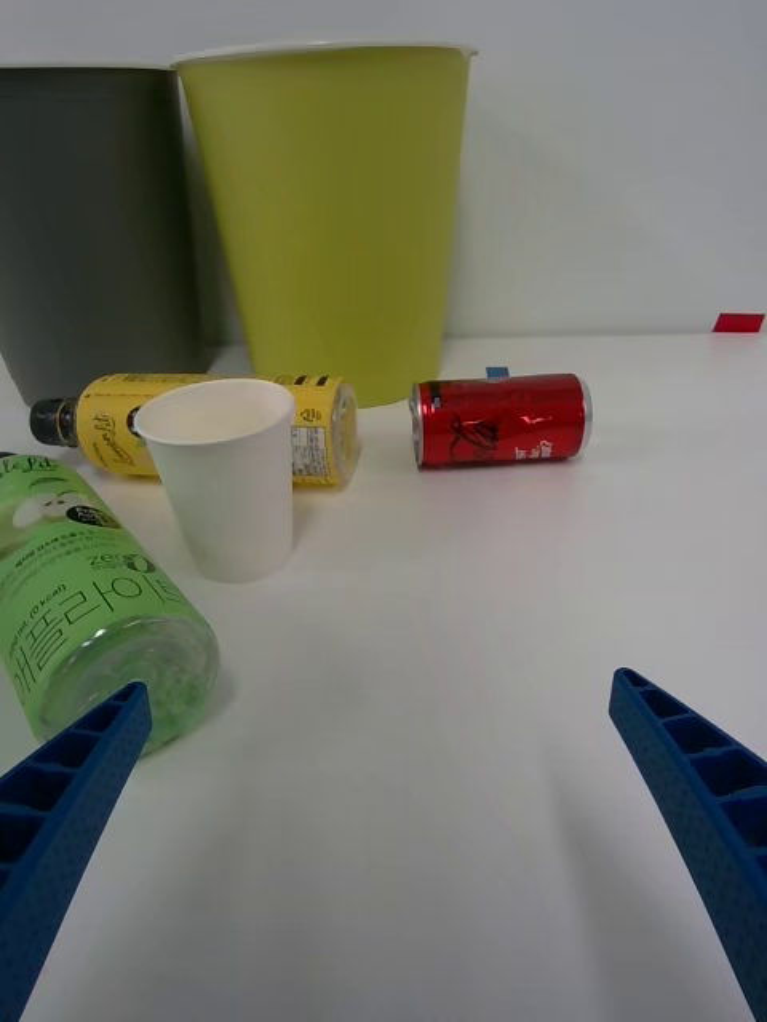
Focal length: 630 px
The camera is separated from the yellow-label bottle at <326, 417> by 34.7cm.
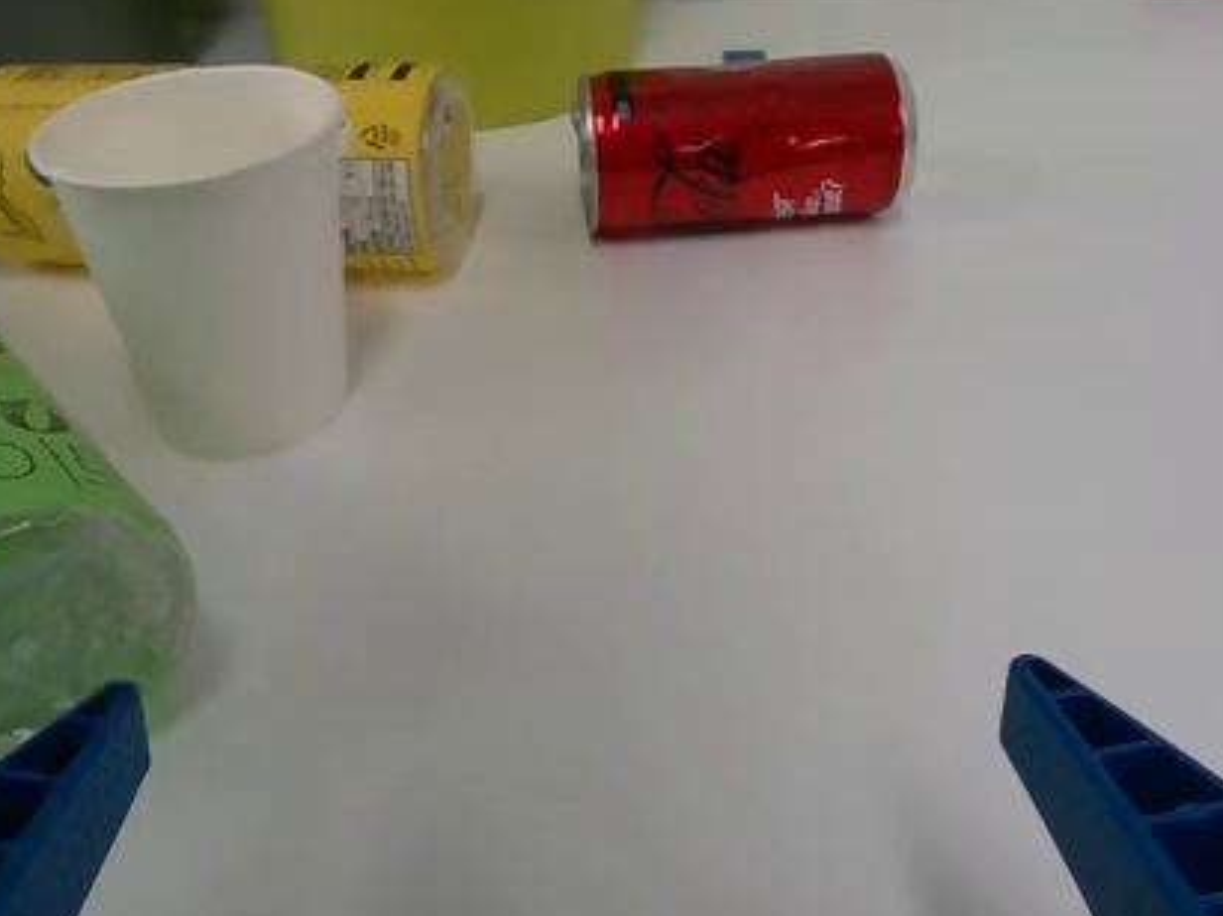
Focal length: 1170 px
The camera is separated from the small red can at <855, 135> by 36.5cm.
